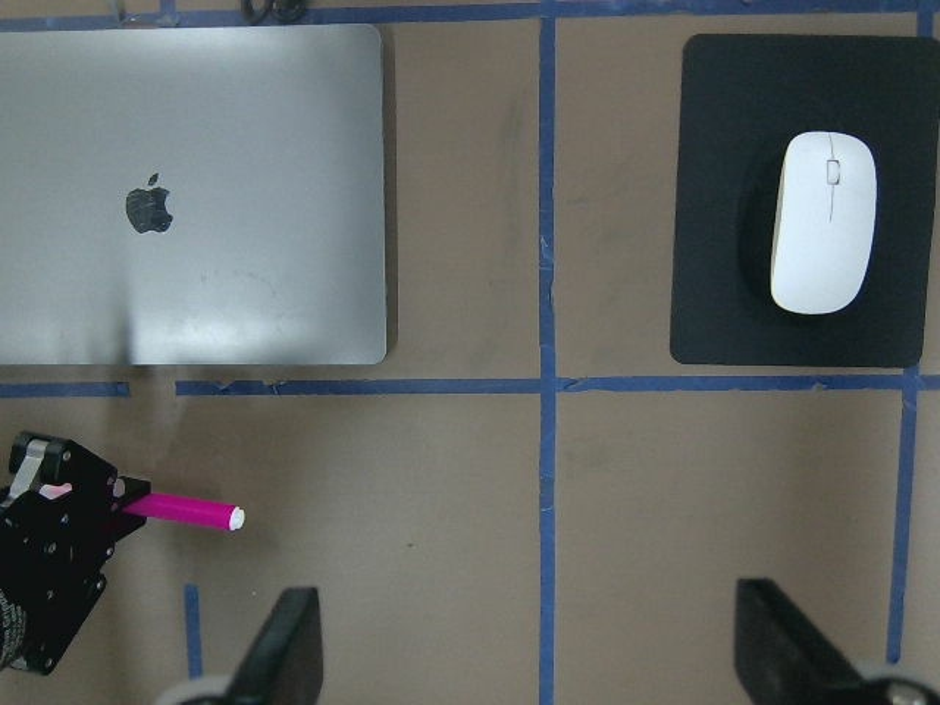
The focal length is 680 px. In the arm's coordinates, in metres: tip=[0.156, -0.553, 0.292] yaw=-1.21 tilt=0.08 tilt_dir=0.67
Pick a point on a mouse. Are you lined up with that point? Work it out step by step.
Mouse: at (826, 219)
Going straight down, the gripper lands at: (504, 425)
Offset right in the image ≈ 0.195 m
Offset up in the image ≈ 0.125 m
Image right, in the arm's axes = (cos(yaw), sin(yaw)) = (cos(-1.21), sin(-1.21)) = (0.353, -0.936)
Image up, in the arm's axes = (-sin(yaw), cos(yaw)) = (0.936, 0.353)
Move = offset right × image right + offset up × image up = 0.195 × (0.353, -0.936) + 0.125 × (0.936, 0.353) = (0.186, -0.138) m
New position = tip + move = (0.156, -0.553) + (0.186, -0.138) = (0.342, -0.691) m
Distance to move = √(0.186² + (-0.138)²) = 0.232 m
Lined up (within 0.02 m)? 0.232 ≥ 0.02, so no
